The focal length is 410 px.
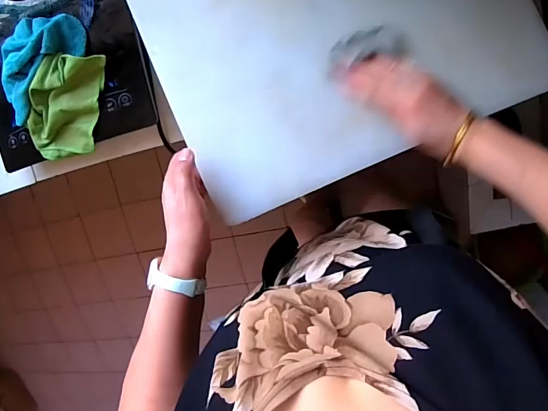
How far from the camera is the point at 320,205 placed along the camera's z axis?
1.406 meters

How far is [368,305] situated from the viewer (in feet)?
0.950

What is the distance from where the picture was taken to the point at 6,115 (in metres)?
0.529

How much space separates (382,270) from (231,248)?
1.243m

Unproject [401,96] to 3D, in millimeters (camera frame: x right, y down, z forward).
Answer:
(138, -120, 414)

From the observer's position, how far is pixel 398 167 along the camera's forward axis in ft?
4.147

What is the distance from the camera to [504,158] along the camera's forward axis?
371 mm

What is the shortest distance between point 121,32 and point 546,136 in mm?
1390

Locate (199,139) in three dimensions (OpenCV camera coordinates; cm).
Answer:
(-8.4, -7.5, 44.6)

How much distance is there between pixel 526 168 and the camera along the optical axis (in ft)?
1.161

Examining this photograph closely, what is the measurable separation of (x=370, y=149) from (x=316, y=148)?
2.51 inches

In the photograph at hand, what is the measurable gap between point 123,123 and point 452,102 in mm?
428

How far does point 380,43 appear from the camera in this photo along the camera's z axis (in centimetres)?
44.0

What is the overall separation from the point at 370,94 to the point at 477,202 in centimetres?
79.5

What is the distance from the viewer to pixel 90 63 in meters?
0.484

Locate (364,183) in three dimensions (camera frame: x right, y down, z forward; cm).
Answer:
(27.6, -6.9, 121.7)

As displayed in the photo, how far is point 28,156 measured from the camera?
55.8 centimetres
